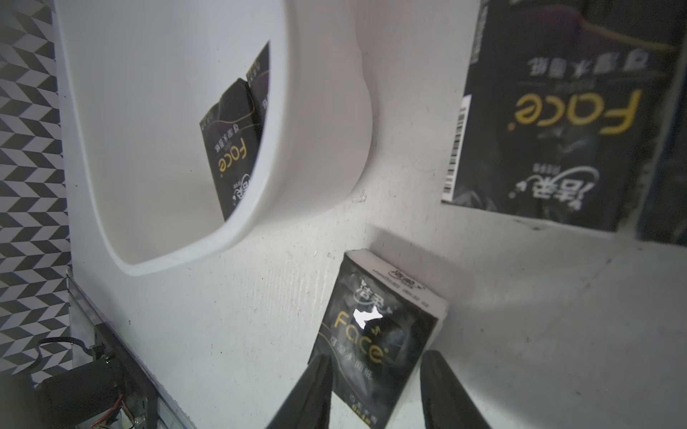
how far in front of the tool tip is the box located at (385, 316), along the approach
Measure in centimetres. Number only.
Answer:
0.5
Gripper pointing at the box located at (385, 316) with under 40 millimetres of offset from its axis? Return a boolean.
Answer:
True
